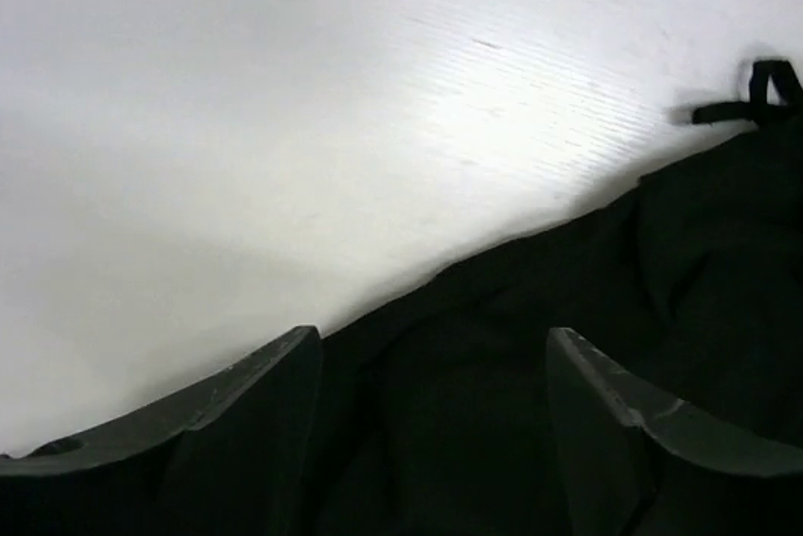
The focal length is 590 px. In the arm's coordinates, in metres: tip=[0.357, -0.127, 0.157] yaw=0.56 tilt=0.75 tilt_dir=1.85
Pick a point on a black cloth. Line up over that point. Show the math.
Black cloth: pixel (764, 275)
Spot straight below the gripper: (377, 257)
Gap right in the image ~ 0.202 m
Gap up in the image ~ -0.013 m
Image right, in the arm's axes = (cos(yaw), sin(yaw)) = (cos(0.56), sin(0.56)) = (0.847, 0.531)
Image up, in the arm's axes = (-sin(yaw), cos(yaw)) = (-0.531, 0.847)
Move = gap right * image right + gap up * image up = 0.202 * (0.847, 0.531) + (-0.013) * (-0.531, 0.847) = (0.178, 0.096) m
Target = tip + move = (0.357, -0.127) + (0.178, 0.096) = (0.535, -0.031) m
Length of the move = sqrt(0.178**2 + 0.096**2) = 0.202 m
Lined up already (within 0.02 m)? 0.202 >= 0.02, so no
